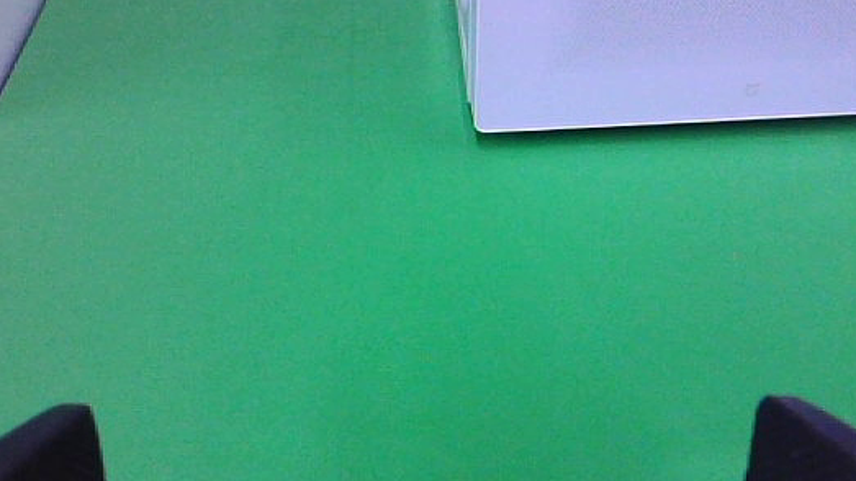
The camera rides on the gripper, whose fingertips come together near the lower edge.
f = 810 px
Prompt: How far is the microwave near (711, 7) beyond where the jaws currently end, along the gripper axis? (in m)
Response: 0.404 m.

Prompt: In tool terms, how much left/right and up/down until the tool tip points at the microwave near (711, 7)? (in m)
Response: 0.175 m right, 0.035 m up.

